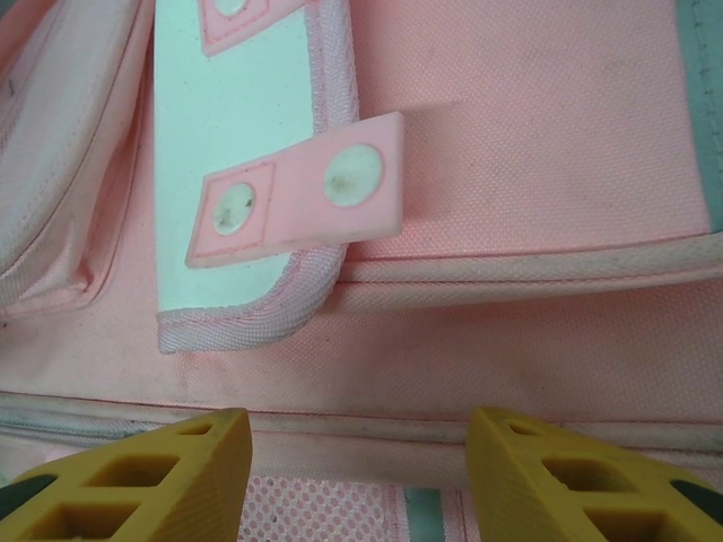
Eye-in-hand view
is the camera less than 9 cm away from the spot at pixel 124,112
no
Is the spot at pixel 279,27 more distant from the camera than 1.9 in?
yes
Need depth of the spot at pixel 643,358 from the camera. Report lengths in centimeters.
8.7 cm.
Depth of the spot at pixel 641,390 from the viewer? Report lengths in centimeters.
8.7 cm or so.
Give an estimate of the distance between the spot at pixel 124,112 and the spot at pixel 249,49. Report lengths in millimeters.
Around 55 mm, point to point.
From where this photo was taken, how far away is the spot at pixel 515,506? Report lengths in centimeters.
About 7.0 cm.
